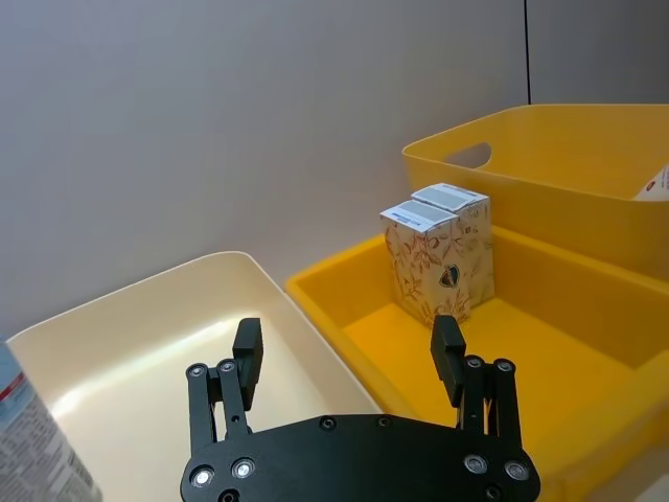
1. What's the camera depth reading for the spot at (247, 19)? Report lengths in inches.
about 15.2 inches
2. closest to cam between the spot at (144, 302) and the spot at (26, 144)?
the spot at (26, 144)
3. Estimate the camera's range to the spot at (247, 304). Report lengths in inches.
about 17.6 inches
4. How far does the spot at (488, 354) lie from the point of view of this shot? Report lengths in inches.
about 12.6 inches
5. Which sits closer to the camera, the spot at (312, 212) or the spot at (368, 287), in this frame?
the spot at (368, 287)
